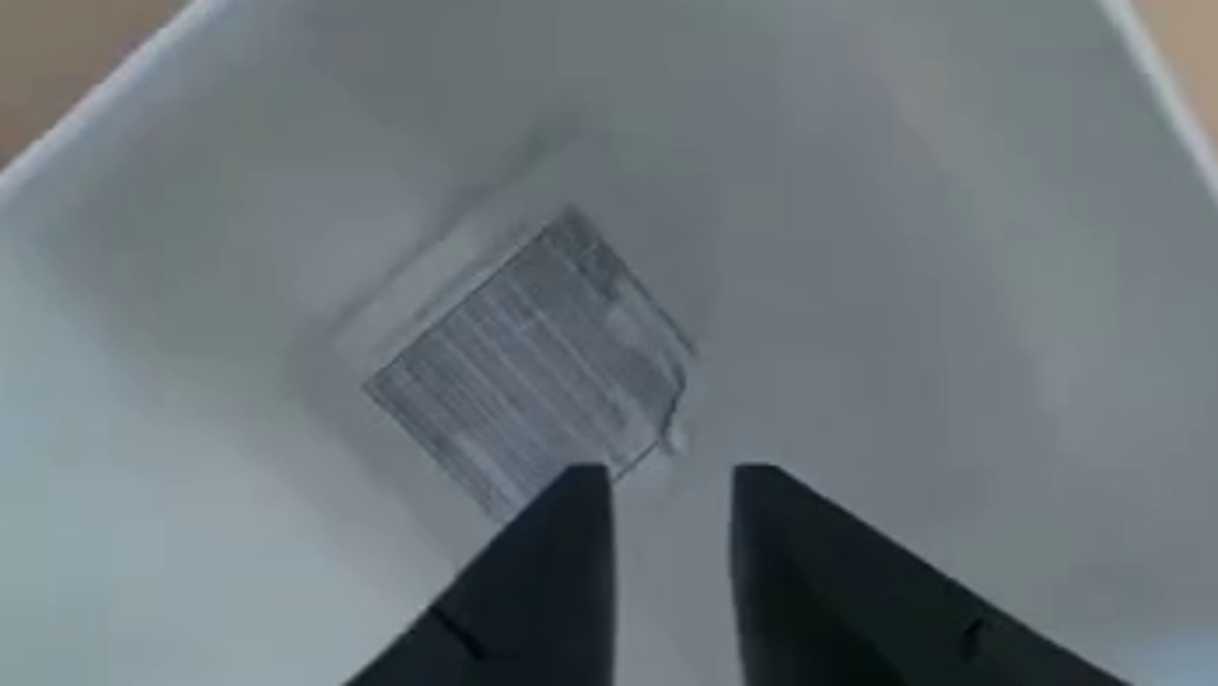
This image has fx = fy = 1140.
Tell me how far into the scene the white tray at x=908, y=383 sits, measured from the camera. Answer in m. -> approximately 0.174 m
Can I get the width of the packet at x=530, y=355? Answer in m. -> approximately 0.039 m
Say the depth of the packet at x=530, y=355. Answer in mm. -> approximately 159 mm
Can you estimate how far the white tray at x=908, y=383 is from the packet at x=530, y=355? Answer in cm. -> approximately 6.0 cm
